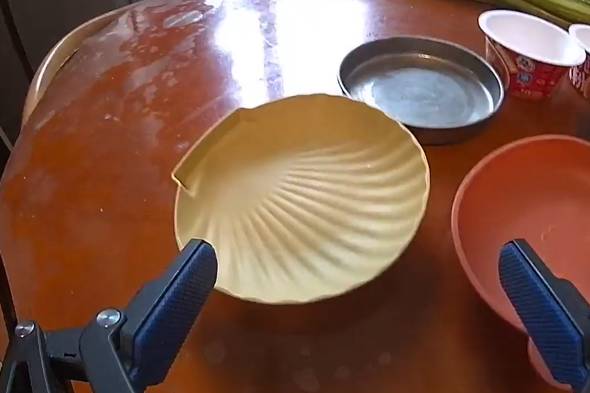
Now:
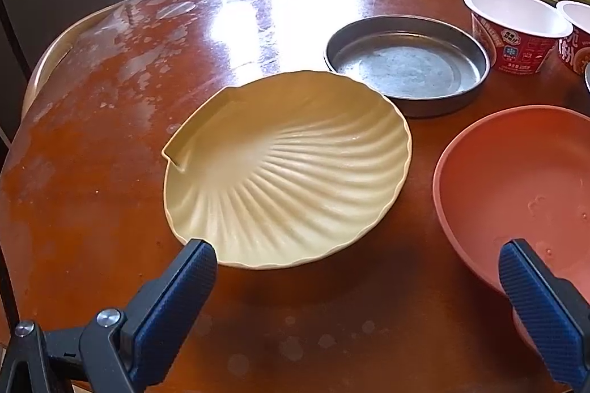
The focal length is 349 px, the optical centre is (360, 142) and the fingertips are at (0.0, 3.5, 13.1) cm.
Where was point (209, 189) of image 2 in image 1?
[221, 215]
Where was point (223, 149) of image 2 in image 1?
[234, 173]
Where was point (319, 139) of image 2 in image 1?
[334, 165]
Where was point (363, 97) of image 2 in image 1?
[379, 123]
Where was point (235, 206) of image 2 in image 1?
[248, 234]
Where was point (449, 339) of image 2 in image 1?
[465, 370]
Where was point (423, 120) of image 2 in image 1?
[438, 147]
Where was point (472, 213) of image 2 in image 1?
[488, 245]
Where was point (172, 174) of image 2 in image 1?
[183, 199]
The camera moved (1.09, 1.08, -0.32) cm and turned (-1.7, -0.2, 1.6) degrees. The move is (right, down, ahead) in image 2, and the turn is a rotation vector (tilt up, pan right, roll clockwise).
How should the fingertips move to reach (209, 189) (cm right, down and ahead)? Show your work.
Match in image 1: (221, 215)
Lens distortion: too large to triangulate
Depth ≈ 19.1 cm
Right of the camera ≈ -8.9 cm
Down from the camera ≈ 2.8 cm
Offset = (right, down, depth) − fingertips = (-8.9, 2.8, 19.1) − (0.0, 3.5, 13.1) = (-8.9, -0.7, 6.0) cm
If I closed now, would that point be between the fingertips? no
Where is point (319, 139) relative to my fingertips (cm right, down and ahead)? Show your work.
Match in image 1: (334, 165)
Lens distortion: small
With the camera's turn undone = (334, 165) rotated by (1.7, 0.2, -1.6) degrees = (336, 155)
Disparity in x = 336 − 319 = 17 px
Pixels from centre = 336 − 360 = -24 px
Depth = (focal length × move right − pixels from centre × move ahead) / disparity = (349 × 1.09 − (-24) × (-0.32)) / 17 = (380.41 − 7.68) / 17 = 372.73 / 17 = 21.9 cm
Right of the camera = (x − centre x) × depth / focal length = (319 − 360) × 21.9 / 349 = -2.6 cm
Down from the camera = (y − centre y) × depth / focal length = (139 − 142) × 21.9 / 349 = -0.2 cm
Offset = (right, down, depth) − fingertips = (-2.6, -0.2, 21.9) − (0.0, 3.5, 13.1) = (-2.6, -3.7, 8.8) cm
If I closed now, would that point be between the fingertips? no
